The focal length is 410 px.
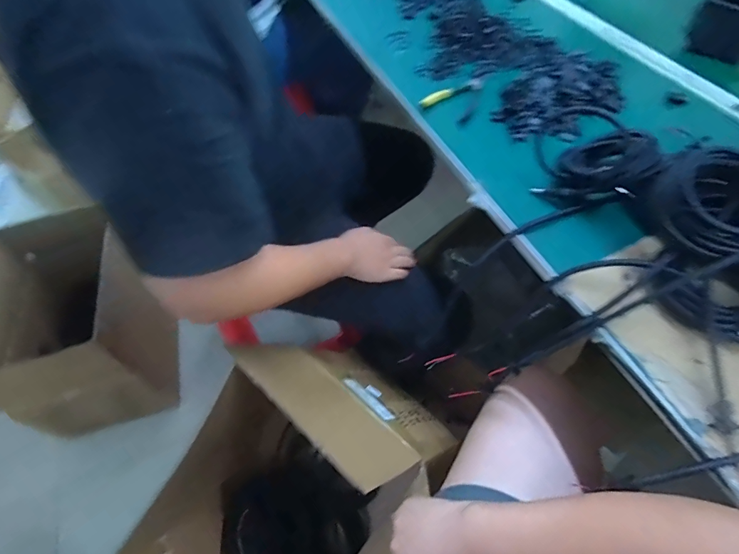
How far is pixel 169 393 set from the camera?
111.0 centimetres

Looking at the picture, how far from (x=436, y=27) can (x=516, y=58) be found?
16.6 cm

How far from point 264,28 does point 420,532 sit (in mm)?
1243

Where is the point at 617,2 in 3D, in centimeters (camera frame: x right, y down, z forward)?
(71.6, -79.3, 119.7)

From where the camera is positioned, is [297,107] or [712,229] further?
[297,107]

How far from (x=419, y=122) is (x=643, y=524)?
55.0 centimetres

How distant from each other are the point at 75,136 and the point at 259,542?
811 millimetres

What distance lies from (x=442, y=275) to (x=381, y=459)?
613 mm

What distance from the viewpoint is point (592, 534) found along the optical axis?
33.2cm

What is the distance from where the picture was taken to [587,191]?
494 mm

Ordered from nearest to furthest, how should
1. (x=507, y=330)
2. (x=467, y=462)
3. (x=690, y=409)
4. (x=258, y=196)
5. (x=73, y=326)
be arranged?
(x=690, y=409)
(x=258, y=196)
(x=467, y=462)
(x=507, y=330)
(x=73, y=326)

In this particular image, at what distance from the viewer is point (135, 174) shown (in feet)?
1.216

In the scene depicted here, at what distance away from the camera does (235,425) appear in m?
0.881

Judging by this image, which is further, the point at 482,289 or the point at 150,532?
the point at 482,289

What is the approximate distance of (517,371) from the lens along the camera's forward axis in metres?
0.500

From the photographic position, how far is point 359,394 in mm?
673

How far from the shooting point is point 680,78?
24.92 inches

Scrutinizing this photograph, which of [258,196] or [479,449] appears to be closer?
[258,196]

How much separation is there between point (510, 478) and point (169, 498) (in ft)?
2.276

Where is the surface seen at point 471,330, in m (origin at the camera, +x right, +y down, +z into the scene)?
(0.267, 0.141, 1.085)

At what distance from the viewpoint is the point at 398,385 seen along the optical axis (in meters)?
0.878

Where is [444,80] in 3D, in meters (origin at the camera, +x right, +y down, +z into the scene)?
(0.127, -0.333, 0.702)

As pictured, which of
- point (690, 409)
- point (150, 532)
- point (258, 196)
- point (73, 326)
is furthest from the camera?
point (73, 326)
